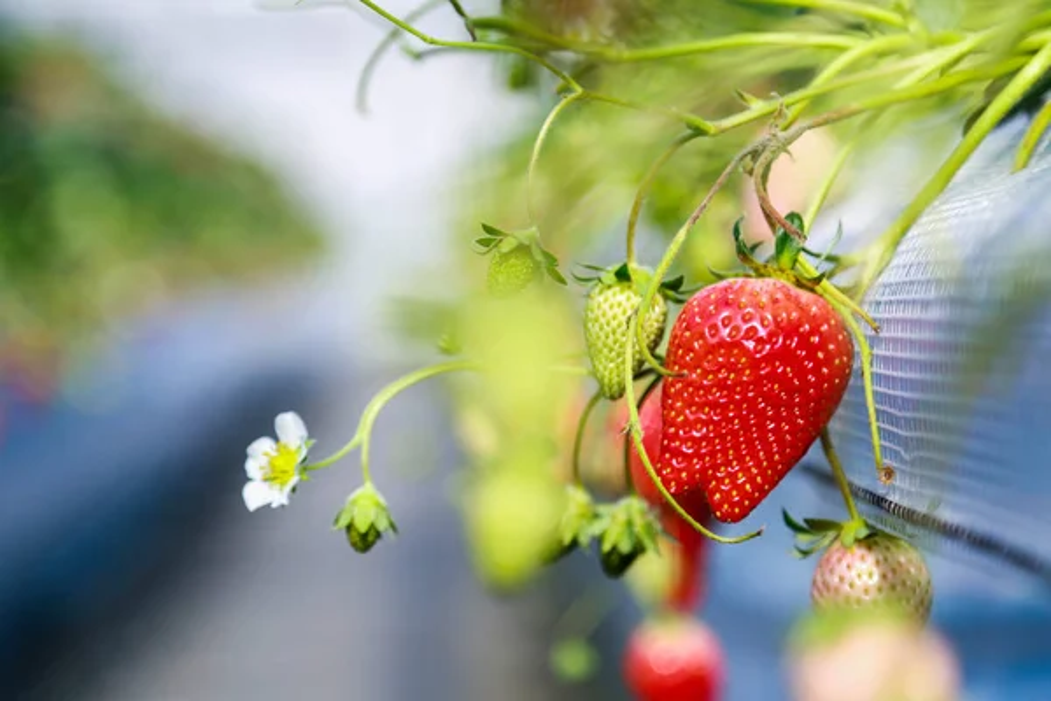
Query: Quick question, how long is the green unripe strawberry at (617,332)?
Result: 2.4 centimetres
Query: Quick question, how long is the strawberry calyx at (634,279)?
Result: 2.5 centimetres
Query: Can the hand, opened 5 centimetres, get around the ripe red strawberry at (748,389)? Return a boolean.
Result: true
Query: Hey, how wide's the thin hairy stem at (647,191)?
Result: 0.2 centimetres
Query: I want to know how far the strawberry stalk at (673,254) is from the camera.
Result: 34.5 centimetres
